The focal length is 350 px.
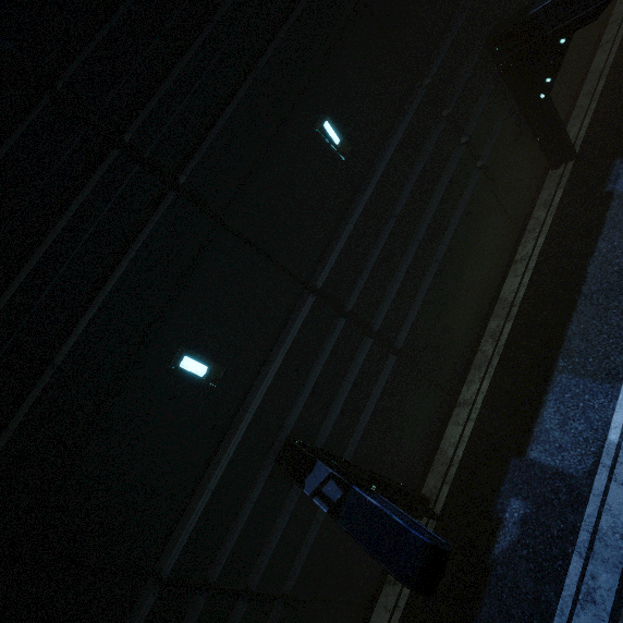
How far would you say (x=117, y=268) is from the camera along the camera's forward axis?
5.45 meters

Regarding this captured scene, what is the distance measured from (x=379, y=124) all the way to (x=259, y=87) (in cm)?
310

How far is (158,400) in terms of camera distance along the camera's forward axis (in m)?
5.96

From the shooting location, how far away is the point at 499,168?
10449mm

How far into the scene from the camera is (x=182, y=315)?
20.0 ft

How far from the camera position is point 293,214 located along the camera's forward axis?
23.5 feet

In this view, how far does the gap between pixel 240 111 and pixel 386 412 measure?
7.12m

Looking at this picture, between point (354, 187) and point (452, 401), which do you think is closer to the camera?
point (354, 187)

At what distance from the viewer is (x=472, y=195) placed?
32.2 ft

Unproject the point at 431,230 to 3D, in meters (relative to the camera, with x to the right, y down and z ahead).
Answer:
(3.12, -2.09, 9.03)

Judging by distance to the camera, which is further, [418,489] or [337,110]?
[418,489]

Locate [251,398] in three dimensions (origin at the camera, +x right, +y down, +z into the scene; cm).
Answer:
(-120, 173, 688)

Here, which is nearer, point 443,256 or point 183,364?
point 183,364

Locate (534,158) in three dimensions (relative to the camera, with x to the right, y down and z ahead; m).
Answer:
(7.56, -5.17, 11.84)

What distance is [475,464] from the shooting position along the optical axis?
8785mm

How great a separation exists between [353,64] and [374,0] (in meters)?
1.64

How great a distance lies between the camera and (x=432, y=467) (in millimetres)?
9569

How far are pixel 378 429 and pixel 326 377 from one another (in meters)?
2.16

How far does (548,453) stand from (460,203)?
670 centimetres

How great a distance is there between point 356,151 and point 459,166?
3.37 m

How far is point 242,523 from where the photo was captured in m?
6.67

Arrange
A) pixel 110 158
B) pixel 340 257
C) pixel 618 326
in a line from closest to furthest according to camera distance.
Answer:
pixel 110 158, pixel 340 257, pixel 618 326

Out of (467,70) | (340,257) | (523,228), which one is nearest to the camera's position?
(340,257)
